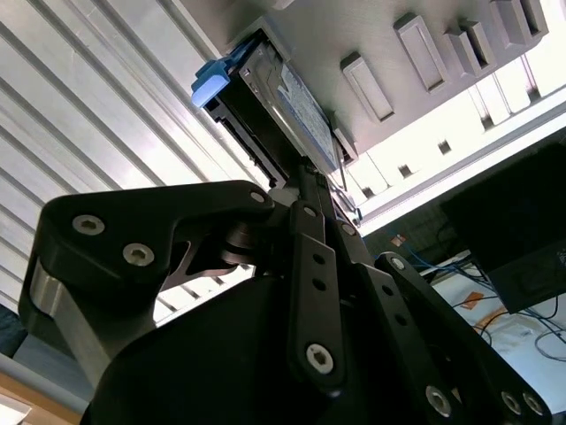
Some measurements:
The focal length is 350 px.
Along the viewing direction, how far away is the surface at (486,184)? A rough figure will do. Answer in a sentence.
I'd say 120 cm.
What depth would a depth sensor at the camera report for the surface at (332,42)? A rough figure will do. Answer in a sentence.
I'd estimate 26 cm.
Guess how far the surface at (216,161) is from the lens. A rough figure will do. Answer in a sentence.
The camera is 33 cm from the surface at (216,161).
Give me the depth of the surface at (44,292). A rough figure will do. Tell me briefly.
Roughly 8 cm from the viewpoint.
In this picture, how far from the camera is the surface at (329,302)? A rough figure will do. Answer in a sentence.
I'd estimate 8 cm.
From where the camera stands, is the surface at (110,351) or the surface at (486,161) closer? Answer in a sentence.
I'd say the surface at (110,351).
How far is the surface at (486,161) located from the surface at (216,161)? A rough figure will do. Tell me briefly.
Close to 25 cm.
